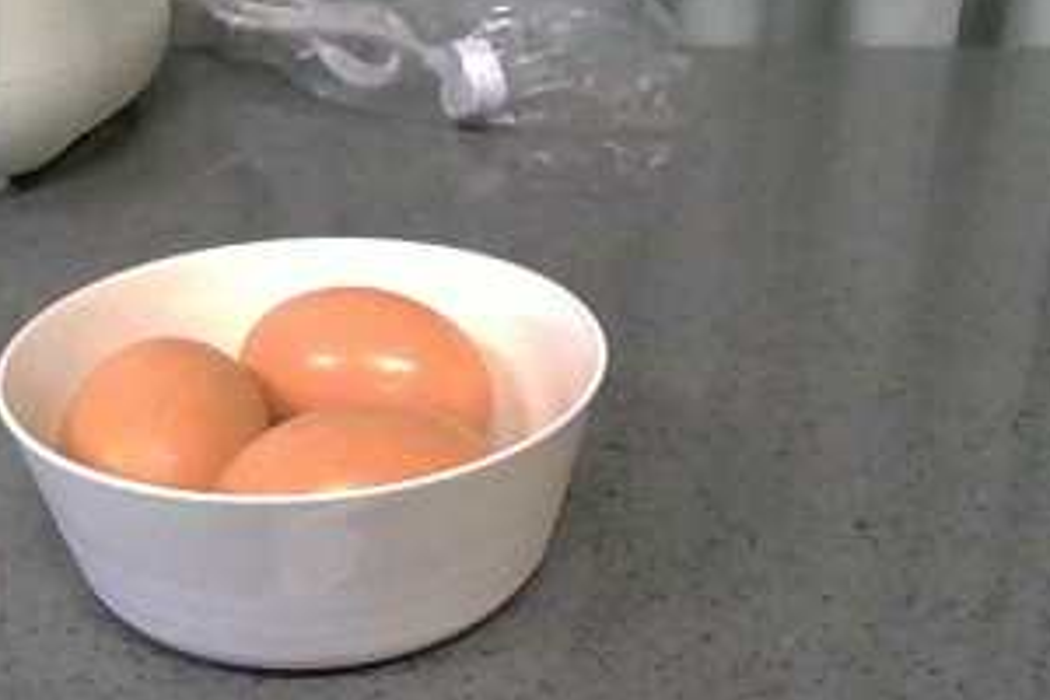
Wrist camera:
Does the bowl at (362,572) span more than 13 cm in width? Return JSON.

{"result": false}

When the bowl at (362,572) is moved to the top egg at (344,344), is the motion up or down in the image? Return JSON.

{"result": "up"}

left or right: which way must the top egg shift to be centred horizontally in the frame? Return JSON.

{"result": "right"}

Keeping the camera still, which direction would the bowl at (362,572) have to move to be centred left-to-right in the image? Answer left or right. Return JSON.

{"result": "right"}

